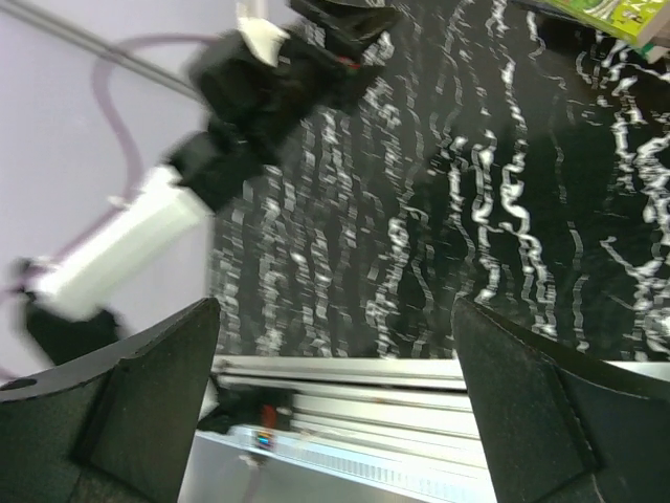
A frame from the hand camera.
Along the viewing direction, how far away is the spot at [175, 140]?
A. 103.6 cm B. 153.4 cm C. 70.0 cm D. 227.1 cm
A
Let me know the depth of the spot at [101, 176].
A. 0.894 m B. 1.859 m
A
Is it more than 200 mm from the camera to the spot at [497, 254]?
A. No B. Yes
B
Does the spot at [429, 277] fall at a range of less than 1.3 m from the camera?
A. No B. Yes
B
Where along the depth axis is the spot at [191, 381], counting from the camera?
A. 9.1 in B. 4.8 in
B
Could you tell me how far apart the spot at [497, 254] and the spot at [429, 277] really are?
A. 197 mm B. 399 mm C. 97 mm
C
